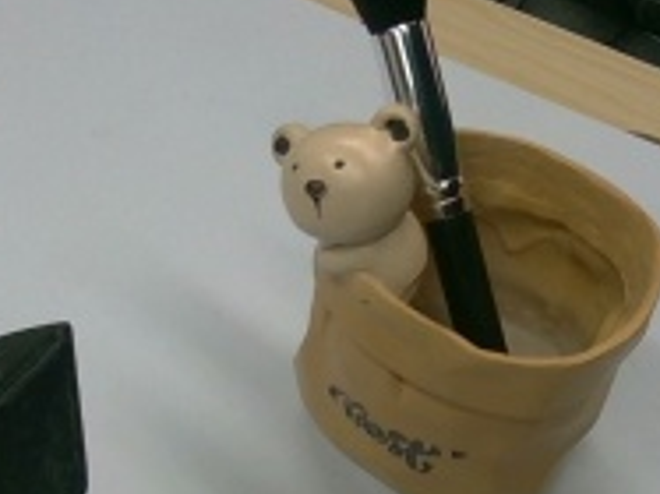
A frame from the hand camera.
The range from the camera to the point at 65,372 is 3 inches.
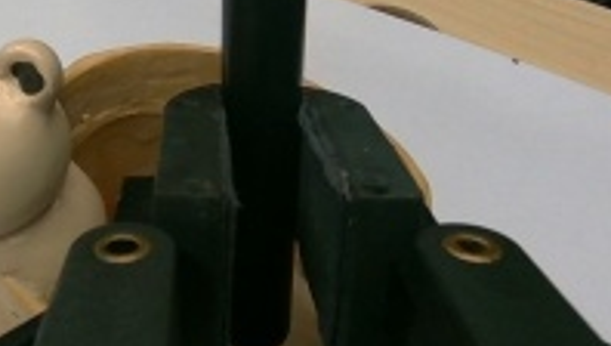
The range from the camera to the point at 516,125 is 10 inches.
